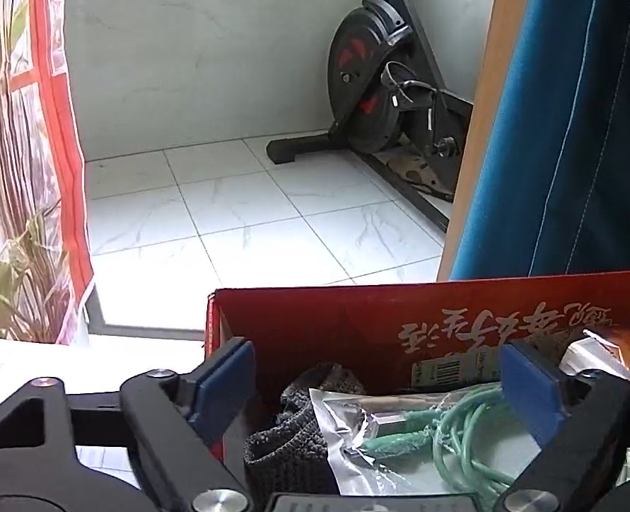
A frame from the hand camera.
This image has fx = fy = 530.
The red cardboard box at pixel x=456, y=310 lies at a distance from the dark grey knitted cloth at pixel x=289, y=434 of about 11.0cm.
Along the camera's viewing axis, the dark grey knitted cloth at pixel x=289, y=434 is 20.2cm out.
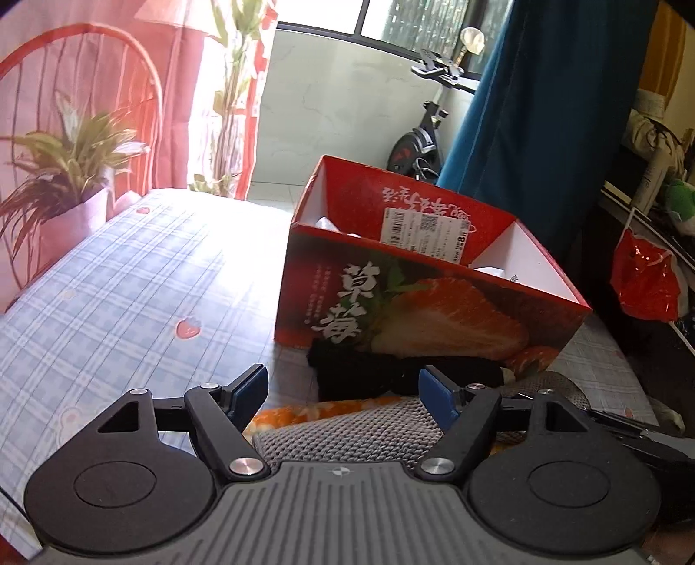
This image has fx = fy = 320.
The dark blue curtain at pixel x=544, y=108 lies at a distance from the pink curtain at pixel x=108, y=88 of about 66.3cm.
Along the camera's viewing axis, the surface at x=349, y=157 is 200.2cm out.
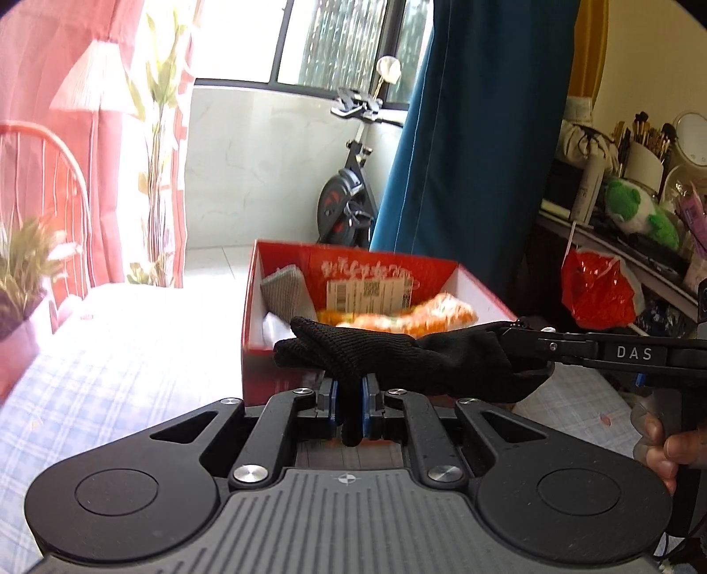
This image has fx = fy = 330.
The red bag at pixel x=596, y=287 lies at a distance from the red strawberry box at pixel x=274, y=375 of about 51.3cm.
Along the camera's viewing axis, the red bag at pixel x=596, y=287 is 43.6cm out.
